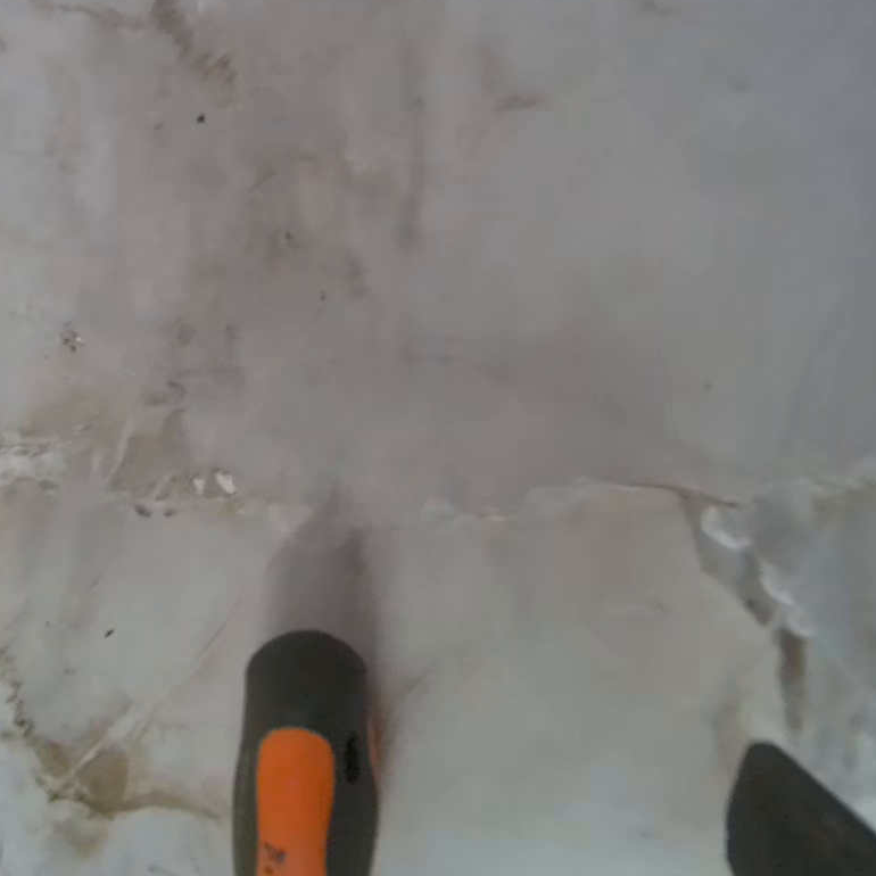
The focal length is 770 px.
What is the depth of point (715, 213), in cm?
13.9
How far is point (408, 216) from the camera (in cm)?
15.3
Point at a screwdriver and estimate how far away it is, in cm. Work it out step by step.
Location: (307, 795)
Endpoints: (233, 835), (375, 835)
Size in pixels = 375 - 233 = 142 px
Actual size ≈ 2.4 cm
Depth = focal length · actual size / size in pixels = 770 · 2.4 / 142 = 13.0 cm
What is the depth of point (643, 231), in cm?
14.1
